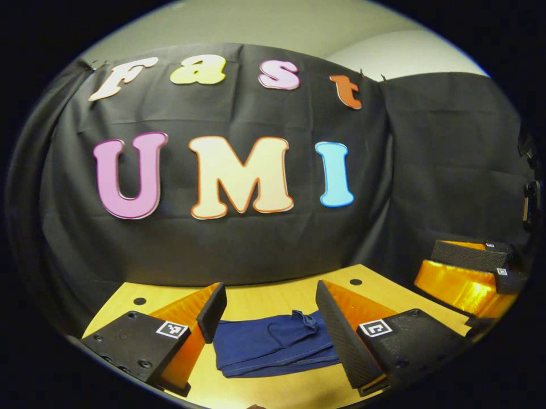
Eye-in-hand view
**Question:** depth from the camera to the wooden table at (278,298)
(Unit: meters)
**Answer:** 0.551

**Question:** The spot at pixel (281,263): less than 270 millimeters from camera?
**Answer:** no

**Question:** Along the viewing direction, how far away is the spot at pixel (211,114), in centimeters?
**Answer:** 51.2

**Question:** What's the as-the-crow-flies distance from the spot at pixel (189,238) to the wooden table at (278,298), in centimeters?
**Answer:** 37.6

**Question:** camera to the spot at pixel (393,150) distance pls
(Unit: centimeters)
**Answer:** 77.1

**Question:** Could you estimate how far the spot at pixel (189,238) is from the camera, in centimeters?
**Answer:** 53.1

